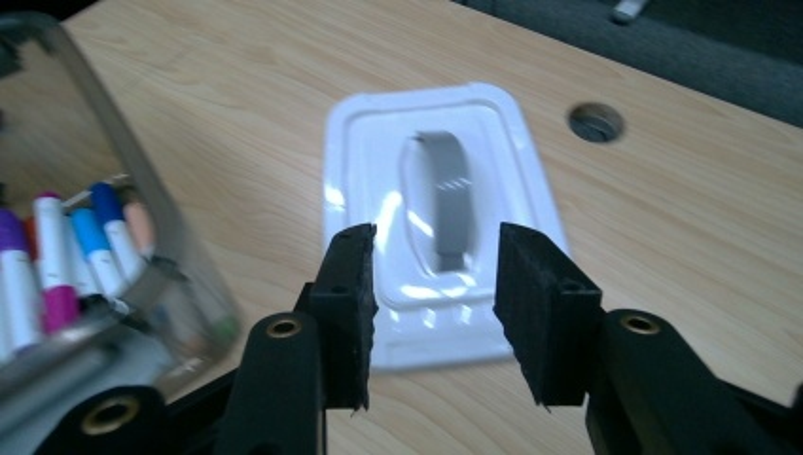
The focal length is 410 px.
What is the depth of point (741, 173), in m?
0.325
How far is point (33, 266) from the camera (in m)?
0.281
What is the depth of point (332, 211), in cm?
30.9
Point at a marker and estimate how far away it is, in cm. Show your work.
Location: (48, 215)
Edge pixels: (38, 263), (68, 260)
Span in pixels = √((68 - 38)² + (263 - 260)²) = 30 px
True span ≈ 2.1 cm
Distance = focal length × true span / span in pixels = 410 × 2.1 / 30 = 28.7 cm
